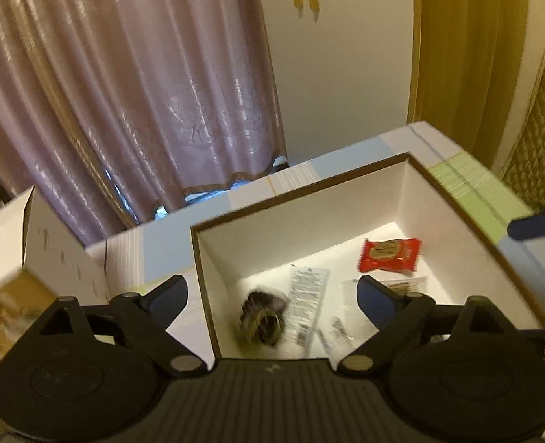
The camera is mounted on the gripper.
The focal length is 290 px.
the surface at [352, 205] compared to the surface at [156, 188], nearer - The surface at [352, 205]
more distant: the surface at [181, 61] or the surface at [499, 206] - The surface at [181, 61]
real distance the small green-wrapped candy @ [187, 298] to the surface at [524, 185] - No small green-wrapped candy visible
can see the red snack packet - Yes
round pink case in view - No
